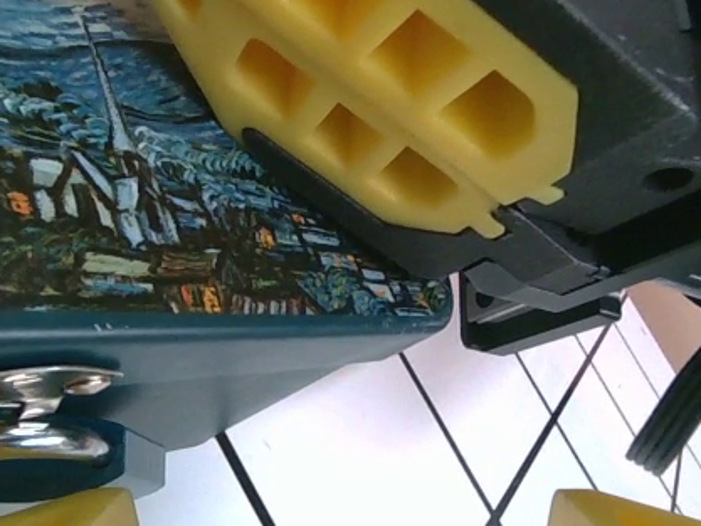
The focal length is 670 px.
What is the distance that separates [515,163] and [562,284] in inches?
1.05

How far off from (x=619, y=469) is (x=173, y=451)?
290 millimetres

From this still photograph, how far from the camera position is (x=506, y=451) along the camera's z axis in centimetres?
27.8

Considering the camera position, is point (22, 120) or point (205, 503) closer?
point (22, 120)

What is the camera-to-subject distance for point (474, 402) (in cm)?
27.7

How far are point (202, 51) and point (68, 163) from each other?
0.03m

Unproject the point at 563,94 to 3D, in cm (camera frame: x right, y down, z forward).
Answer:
(2.3, -1.8, 7.2)

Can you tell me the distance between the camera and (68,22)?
0.08m

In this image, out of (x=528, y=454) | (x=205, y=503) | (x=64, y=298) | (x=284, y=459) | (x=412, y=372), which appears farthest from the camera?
(x=528, y=454)

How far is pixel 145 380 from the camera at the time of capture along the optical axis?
3.20 inches

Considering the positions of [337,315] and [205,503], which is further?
[205,503]

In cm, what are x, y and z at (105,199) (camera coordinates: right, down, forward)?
(-2.8, -0.7, 7.4)

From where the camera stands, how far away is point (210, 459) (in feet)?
0.53

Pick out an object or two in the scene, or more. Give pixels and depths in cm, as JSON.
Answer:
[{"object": "dark-blue swirl-painted box", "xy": [0, 140], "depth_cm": 6.7}]

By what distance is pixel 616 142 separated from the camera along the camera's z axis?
0.244 ft

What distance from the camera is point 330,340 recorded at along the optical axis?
97mm

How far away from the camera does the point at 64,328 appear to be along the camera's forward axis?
0.06 metres

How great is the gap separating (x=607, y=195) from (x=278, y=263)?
44mm
